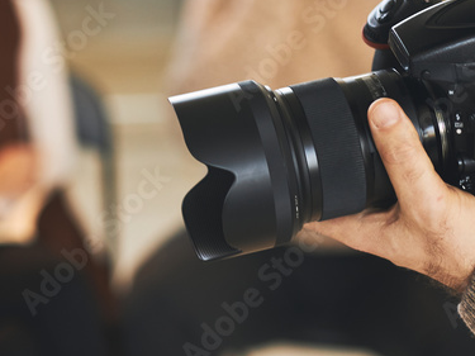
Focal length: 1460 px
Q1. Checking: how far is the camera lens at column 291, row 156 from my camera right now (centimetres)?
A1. ~73 cm.

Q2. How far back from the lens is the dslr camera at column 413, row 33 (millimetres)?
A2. ~736 mm.

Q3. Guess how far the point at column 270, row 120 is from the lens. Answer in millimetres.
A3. ~731 mm.

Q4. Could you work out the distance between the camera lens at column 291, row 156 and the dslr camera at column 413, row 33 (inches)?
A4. ~3 in.

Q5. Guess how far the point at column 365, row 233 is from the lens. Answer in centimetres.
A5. ~78 cm.

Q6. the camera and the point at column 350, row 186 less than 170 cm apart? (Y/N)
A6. Y.

